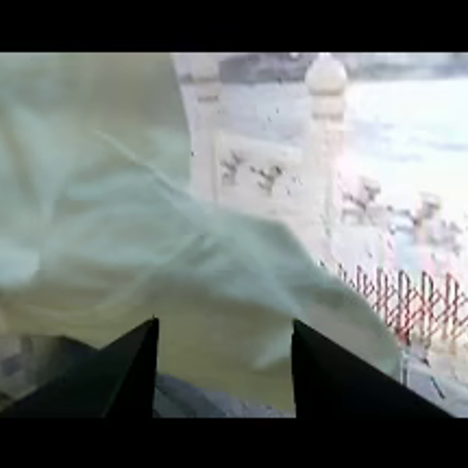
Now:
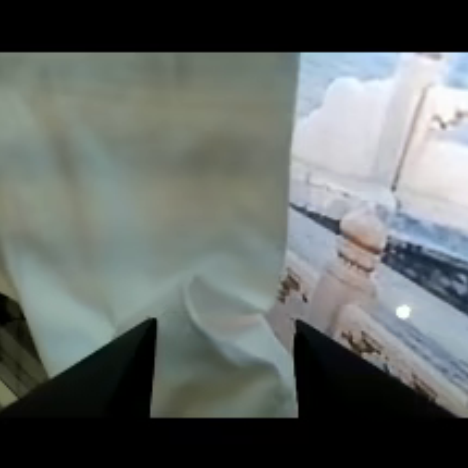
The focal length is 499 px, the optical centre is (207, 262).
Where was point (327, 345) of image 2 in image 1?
on the gripper
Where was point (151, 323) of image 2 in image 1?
on the gripper
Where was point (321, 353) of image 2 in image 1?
on the gripper
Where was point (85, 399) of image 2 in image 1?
on the gripper
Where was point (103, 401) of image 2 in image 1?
on the gripper
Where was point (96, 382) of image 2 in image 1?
on the gripper
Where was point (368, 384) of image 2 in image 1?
on the gripper
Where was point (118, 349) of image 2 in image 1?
on the gripper
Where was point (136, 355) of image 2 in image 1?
on the gripper
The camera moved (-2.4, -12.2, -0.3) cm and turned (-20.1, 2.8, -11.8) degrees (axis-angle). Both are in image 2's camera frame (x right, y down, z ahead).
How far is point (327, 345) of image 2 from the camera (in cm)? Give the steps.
Match in image 1: it moves with the camera, so can't triangulate
Depth by eye ≈ 16.9 cm
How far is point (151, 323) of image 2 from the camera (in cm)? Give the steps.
Match in image 1: it moves with the camera, so can't triangulate
Depth by eye ≈ 19.0 cm
